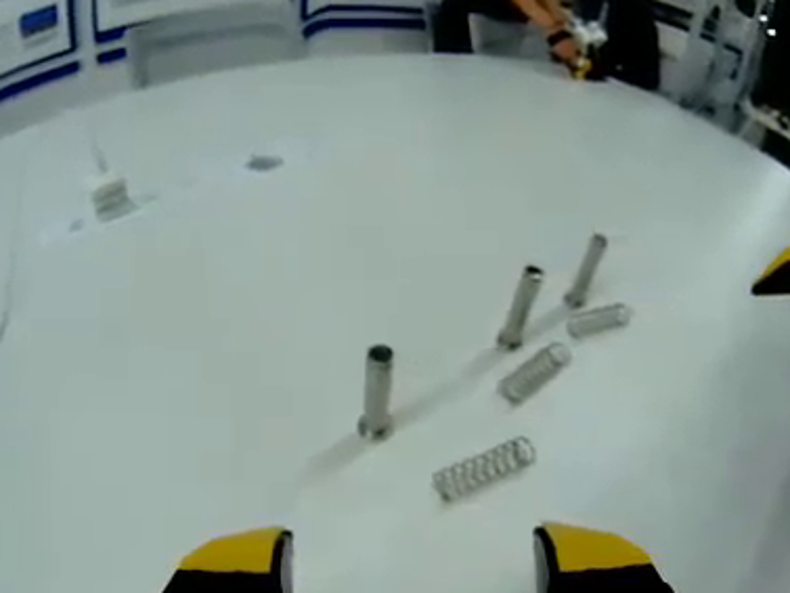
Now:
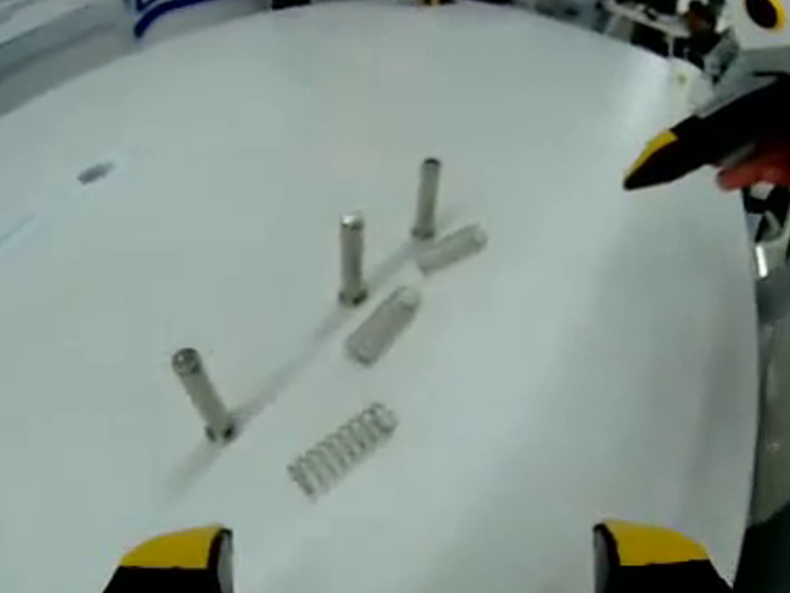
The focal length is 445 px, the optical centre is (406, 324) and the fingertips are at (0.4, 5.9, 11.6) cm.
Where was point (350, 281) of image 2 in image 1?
[514, 326]
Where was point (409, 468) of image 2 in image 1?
[537, 500]
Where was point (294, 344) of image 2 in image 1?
[449, 370]
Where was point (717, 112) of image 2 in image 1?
out of view
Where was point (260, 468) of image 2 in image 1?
[405, 470]
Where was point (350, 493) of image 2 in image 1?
[483, 509]
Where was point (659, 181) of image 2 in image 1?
[780, 291]
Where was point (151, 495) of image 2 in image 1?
[292, 475]
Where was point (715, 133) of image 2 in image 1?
out of view
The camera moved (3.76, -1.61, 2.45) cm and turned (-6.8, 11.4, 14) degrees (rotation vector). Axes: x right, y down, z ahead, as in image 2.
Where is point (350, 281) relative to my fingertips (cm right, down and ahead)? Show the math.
In image 1: (514, 326)
Lens distortion: small
With the camera's turn undone = (514, 326) rotated by (6.8, -11.4, -14) degrees = (416, 259)
Parallax in x = 416 - 350 = 66 px
Pixels from centre = 416 - 406 = 10 px
Depth = (focal length × move right - pixels from centre × move ahead) / parallax = (445 × 3.76 - 10 × 2.45) / 66 = (1673.2 - 24.5) / 66 = 1648.7 / 66 = 25.0 cm
Right of the camera = (x - centre x) × depth / focal length = (350 - 406) × 25.0 / 445 = -3.1 cm
Down from the camera = (y - centre y) × depth / focal length = (281 - 324) × 25.0 / 445 = -2.4 cm
From the fingertips = (right, down, depth) - fingertips = (-3.1, -2.4, 25.0) - (0.4, 5.9, 11.6) = (-3.5, -8.3, 13.4) cm
If I closed now, would that point be between the fingertips? no
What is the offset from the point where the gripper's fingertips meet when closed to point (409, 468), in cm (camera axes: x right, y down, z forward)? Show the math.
In image 1: (537, 500)
Lens distortion: too large to triangulate
Depth ≈ 19.3 cm
Right of the camera ≈ 0.1 cm
Down from the camera ≈ 6.5 cm
From the fingertips = (right, down, depth) - fingertips = (0.1, 6.5, 19.3) - (0.4, 5.9, 11.6) = (-0.3, 0.6, 7.7) cm
If I closed now, would that point be between the fingertips? no
